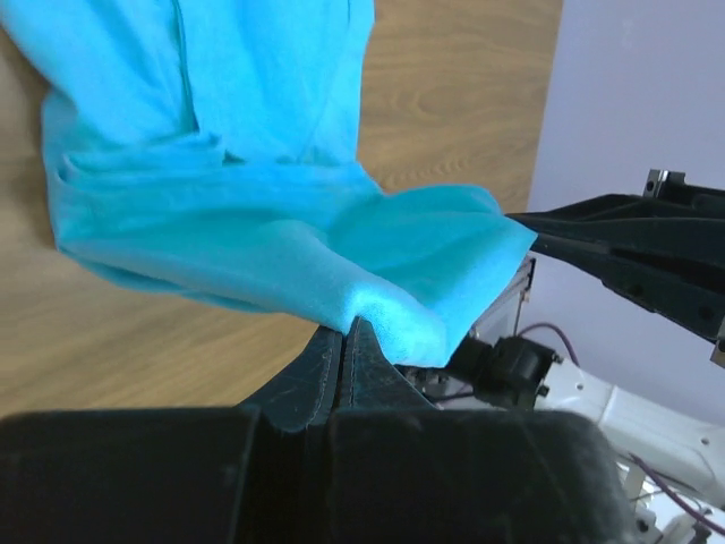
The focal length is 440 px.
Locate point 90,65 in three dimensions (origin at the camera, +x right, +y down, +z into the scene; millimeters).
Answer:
(-123, -95, 195)

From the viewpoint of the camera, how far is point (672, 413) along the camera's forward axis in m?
0.461

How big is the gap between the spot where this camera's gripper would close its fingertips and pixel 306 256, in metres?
0.036

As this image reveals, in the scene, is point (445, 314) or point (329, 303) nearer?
point (329, 303)

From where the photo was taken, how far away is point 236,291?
0.166 m

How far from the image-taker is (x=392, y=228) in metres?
0.250

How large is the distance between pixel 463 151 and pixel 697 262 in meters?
0.345

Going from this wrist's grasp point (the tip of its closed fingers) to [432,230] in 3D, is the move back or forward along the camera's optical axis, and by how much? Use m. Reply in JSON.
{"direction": "forward", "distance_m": 0.092}

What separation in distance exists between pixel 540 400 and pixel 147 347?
0.413m

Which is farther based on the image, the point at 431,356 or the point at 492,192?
the point at 492,192

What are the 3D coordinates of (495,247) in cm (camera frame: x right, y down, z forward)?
(6.6, -1.6, 22.6)

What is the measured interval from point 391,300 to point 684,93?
2.249 feet

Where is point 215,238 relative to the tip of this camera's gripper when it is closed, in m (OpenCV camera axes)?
(-0.065, -0.035, 0.059)

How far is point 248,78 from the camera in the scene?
0.259m

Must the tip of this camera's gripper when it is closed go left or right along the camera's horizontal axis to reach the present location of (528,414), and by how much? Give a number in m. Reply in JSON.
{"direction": "right", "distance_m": 0.018}

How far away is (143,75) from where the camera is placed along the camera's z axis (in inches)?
8.45

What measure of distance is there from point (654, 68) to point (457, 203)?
1.839 feet

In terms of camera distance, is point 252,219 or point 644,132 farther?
point 644,132

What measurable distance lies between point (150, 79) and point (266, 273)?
0.131 metres

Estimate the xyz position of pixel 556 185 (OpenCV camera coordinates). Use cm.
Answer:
(32.8, -16.0, 75.8)

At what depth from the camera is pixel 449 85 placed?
453mm

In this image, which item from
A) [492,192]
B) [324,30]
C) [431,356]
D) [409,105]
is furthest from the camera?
[492,192]

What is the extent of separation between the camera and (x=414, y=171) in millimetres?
446

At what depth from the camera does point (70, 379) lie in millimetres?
237

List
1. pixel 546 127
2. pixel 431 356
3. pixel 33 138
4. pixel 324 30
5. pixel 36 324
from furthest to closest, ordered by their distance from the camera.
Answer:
pixel 546 127 → pixel 324 30 → pixel 36 324 → pixel 33 138 → pixel 431 356

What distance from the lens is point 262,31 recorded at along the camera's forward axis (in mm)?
254

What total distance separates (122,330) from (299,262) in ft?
0.484
